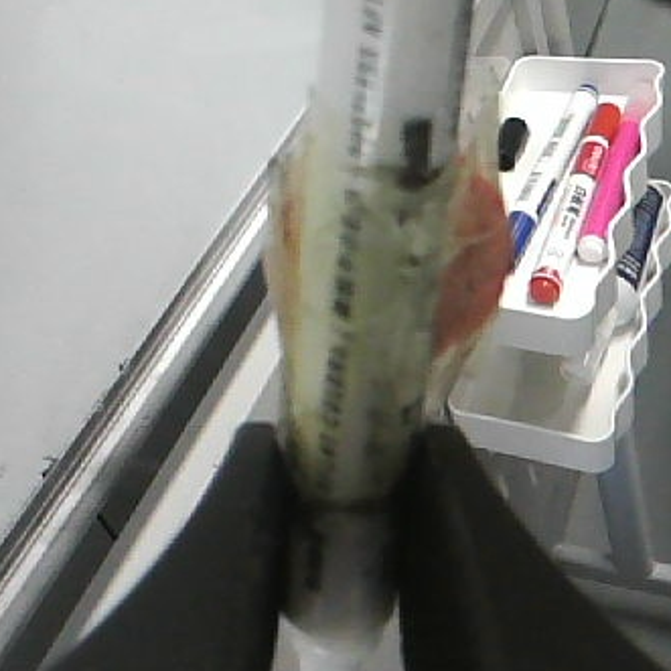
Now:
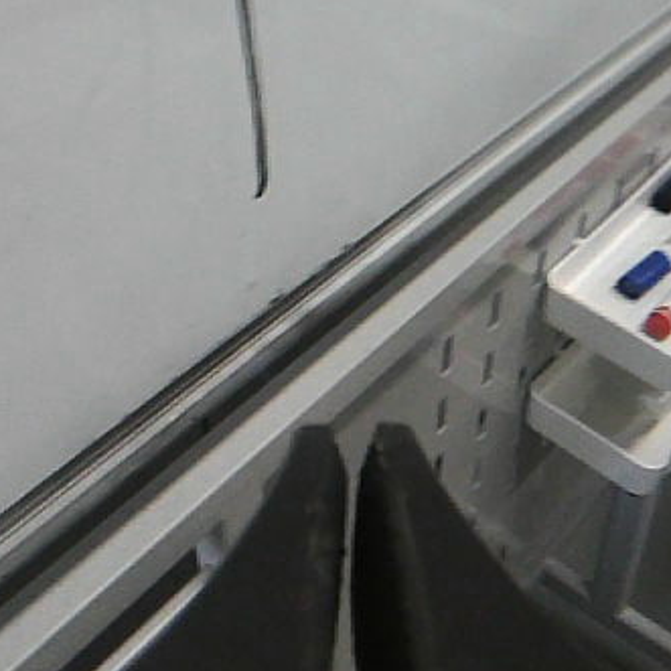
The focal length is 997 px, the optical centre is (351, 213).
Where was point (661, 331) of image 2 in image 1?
[550, 294]
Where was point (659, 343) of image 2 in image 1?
[552, 309]
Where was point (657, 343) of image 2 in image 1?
[550, 309]
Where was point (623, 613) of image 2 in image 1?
[654, 570]
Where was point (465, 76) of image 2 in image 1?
[188, 114]
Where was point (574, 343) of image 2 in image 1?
hidden
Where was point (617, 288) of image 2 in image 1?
hidden
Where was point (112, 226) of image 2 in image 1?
out of view
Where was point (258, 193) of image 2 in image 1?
out of view
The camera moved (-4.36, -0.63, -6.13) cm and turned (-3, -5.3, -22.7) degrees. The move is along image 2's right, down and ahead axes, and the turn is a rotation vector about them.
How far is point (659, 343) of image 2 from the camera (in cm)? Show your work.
Match in image 1: (552, 309)
Lens distortion: small
With the camera's turn undone = (552, 309) rotated by (3, 5.3, 22.7) degrees = (602, 349)
Parallax in x = 602 - 659 = -57 px
Pixels from centre = 602 - 351 = 251 px
Depth = (focal length * move right - pixels from centre * move ahead) / parallax = (997 * (-4.36) - 251 * (-6.13)) / (-57) = (-4346.92 - (-1538.63)) / (-57) = -2808.29 / (-57) = 49.3 cm
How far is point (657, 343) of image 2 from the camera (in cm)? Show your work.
Match in image 1: (550, 309)
Lens distortion: small
With the camera's turn undone = (550, 309) rotated by (3, 5.3, 22.7) degrees = (601, 348)
Parallax in x = 601 - 657 = -56 px
Pixels from centre = 601 - 351 = 250 px
Depth = (focal length * move right - pixels from centre * move ahead) / parallax = (997 * (-4.36) - 250 * (-6.13)) / (-56) = (-4346.92 - (-1532.5)) / (-56) = -2814.42 / (-56) = 50.3 cm
